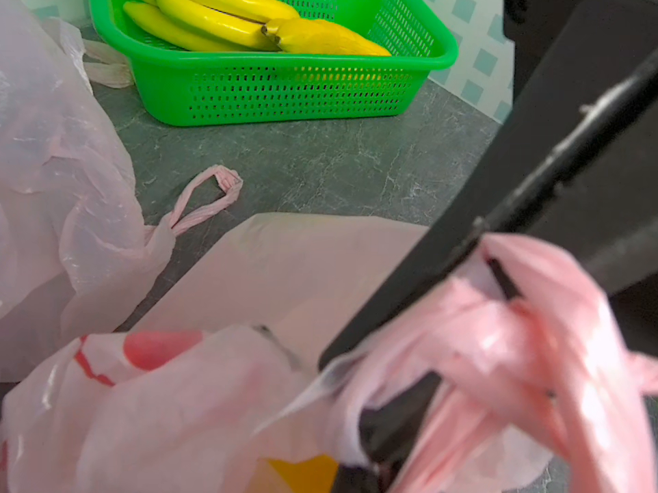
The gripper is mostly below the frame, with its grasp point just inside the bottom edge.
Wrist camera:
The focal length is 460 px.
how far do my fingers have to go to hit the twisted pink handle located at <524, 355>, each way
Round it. Move the gripper 1 inch to the right, 2 inches up and 1 inch back.
